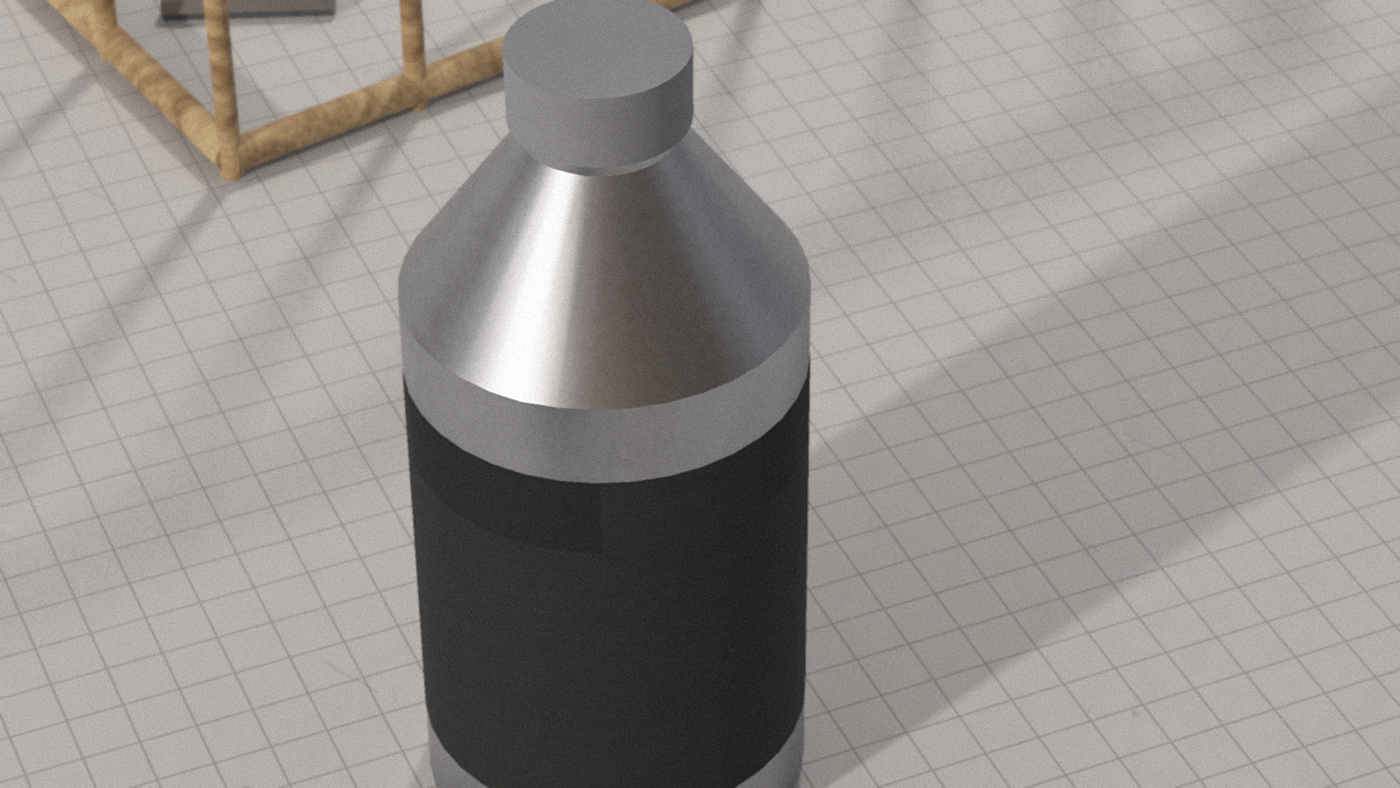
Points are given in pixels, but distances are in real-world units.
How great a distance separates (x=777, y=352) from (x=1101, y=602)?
13.5cm

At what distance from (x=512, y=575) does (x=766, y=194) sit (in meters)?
0.218

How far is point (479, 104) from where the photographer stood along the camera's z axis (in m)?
0.854

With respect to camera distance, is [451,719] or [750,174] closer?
[451,719]

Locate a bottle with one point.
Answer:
[608, 434]

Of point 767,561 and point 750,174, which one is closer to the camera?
point 767,561

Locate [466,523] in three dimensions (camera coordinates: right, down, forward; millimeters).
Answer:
(-38, 21, 625)

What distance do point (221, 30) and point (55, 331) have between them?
0.074 meters

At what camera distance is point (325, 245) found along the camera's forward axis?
81.2cm

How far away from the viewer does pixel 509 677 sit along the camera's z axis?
2.103 ft

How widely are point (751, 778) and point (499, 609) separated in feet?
0.202

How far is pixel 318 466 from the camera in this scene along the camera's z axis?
754mm

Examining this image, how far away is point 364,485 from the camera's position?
75.0 centimetres

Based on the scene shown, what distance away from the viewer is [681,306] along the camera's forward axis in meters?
0.601

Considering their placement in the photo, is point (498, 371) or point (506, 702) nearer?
point (498, 371)

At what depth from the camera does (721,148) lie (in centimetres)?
84.0

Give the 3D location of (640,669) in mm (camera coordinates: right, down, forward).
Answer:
(-10, 46, 634)

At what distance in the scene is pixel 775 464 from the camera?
62.5 cm
